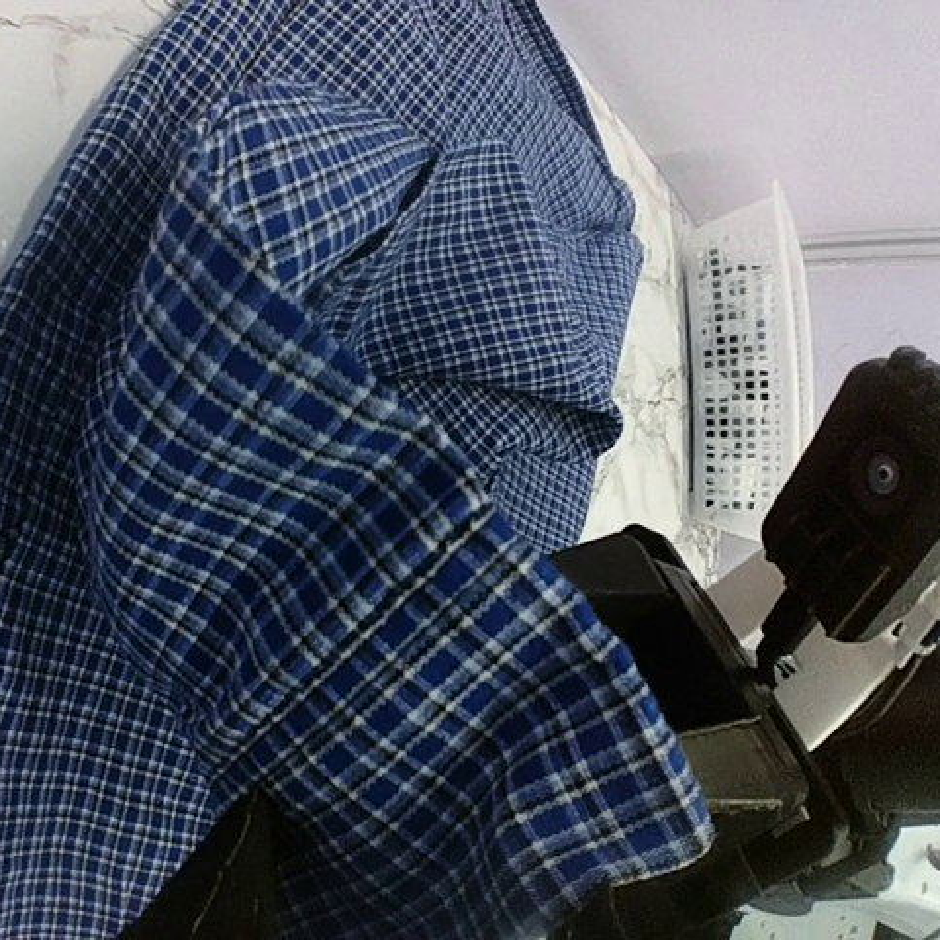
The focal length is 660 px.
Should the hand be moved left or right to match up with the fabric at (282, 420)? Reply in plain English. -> Should be left.
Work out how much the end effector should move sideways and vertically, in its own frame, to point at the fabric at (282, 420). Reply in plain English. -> Move the gripper 1.6 centimeters left and 6.1 centimeters up.
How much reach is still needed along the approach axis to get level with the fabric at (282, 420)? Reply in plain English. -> 1.3 centimeters forward.
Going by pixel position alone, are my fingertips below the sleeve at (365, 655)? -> Yes.
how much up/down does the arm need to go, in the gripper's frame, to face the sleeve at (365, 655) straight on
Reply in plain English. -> Move 3.3 centimeters up.
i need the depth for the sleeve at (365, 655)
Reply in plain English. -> It's 8.2 centimeters away.
